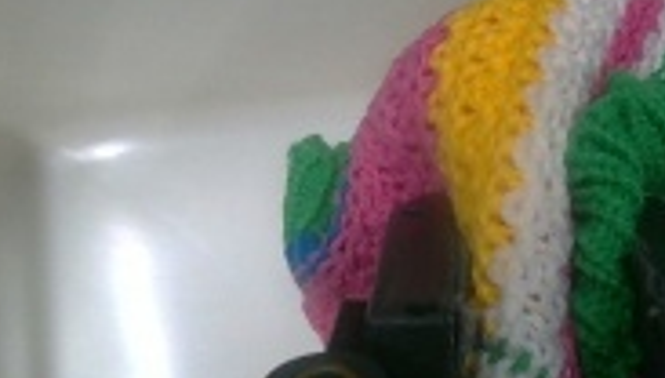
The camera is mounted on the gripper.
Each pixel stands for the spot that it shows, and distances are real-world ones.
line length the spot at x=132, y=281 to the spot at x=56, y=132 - 0.04 metres.
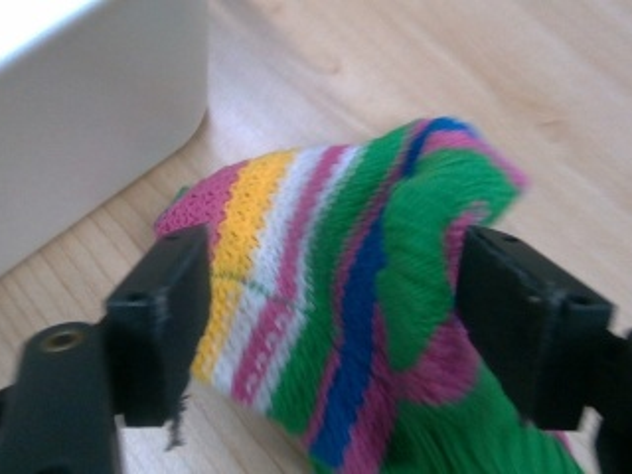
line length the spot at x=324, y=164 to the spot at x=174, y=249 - 0.07 metres.
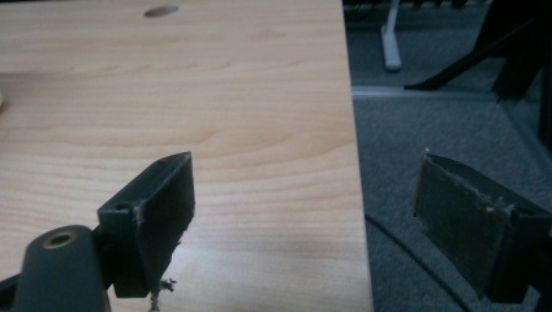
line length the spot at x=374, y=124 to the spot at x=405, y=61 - 0.55 metres.
